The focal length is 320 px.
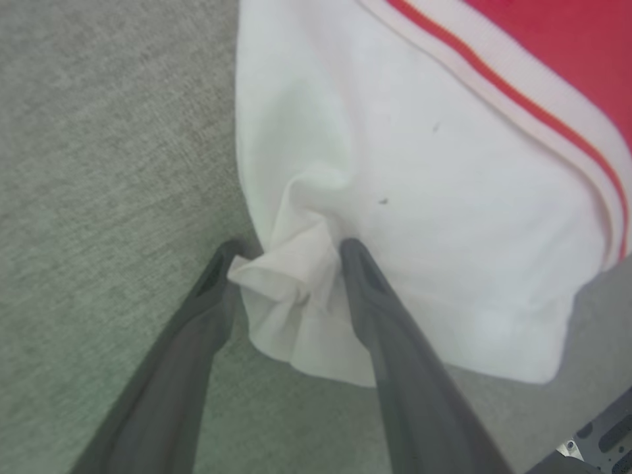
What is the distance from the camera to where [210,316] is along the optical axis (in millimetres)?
76

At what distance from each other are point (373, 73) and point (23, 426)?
0.495 feet

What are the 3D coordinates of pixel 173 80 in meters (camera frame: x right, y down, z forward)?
(-0.039, -0.042, 0.084)

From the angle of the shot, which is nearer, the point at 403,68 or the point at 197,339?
the point at 197,339

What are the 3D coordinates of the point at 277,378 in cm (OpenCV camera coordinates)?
(-1.3, 4.6, 10.5)

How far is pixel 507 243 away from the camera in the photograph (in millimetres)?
109

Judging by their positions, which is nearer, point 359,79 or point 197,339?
point 197,339

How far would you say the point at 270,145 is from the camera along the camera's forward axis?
9.2 centimetres

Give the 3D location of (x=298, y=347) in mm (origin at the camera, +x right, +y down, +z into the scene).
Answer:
(-6, 34, 100)

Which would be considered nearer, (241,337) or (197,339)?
(197,339)

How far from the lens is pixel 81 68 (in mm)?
80

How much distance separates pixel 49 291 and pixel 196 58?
0.076m

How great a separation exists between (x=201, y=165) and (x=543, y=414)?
157mm

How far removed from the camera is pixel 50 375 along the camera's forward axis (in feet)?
0.295

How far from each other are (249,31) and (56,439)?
0.134 meters

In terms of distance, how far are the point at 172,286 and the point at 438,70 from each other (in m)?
0.103

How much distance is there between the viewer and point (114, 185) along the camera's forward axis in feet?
0.278

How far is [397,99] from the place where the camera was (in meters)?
0.098

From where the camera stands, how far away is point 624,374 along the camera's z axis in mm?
134

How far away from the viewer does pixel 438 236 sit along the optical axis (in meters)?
0.106

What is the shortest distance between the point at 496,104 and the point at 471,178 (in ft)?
0.084
